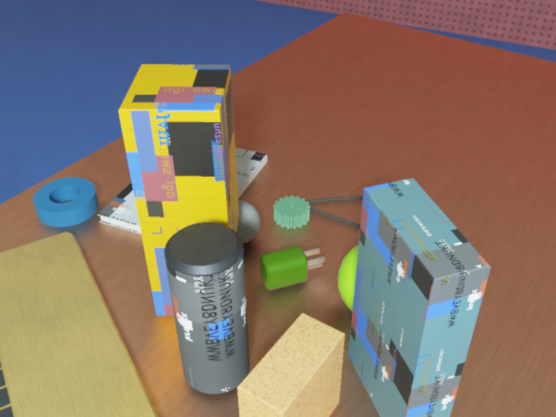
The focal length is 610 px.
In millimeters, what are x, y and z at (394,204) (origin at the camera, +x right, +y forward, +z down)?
(73, 385, -2)

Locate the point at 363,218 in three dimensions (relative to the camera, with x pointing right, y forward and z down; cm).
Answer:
(5.7, 41.2, 0.7)

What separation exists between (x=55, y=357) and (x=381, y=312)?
26.3 cm

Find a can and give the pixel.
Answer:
[209,305]

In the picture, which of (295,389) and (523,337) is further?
(523,337)

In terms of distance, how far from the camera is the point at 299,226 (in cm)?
63.6

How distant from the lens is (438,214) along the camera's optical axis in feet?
1.238

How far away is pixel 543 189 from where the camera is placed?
2.248ft

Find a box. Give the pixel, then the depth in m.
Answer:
(294, 380), 0.389 m

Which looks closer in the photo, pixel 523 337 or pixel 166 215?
pixel 166 215

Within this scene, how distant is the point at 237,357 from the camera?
45.8cm

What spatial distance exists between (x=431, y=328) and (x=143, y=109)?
0.234 m

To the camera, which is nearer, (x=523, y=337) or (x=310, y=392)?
(x=310, y=392)

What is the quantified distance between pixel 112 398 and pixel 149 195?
154mm

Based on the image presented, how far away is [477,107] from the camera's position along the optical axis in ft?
2.747

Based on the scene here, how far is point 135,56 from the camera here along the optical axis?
109.93 inches

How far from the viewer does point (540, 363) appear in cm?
49.7

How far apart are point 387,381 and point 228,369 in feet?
0.382

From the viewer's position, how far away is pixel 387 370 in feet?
1.395

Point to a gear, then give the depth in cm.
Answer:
(291, 212), 63.2 cm
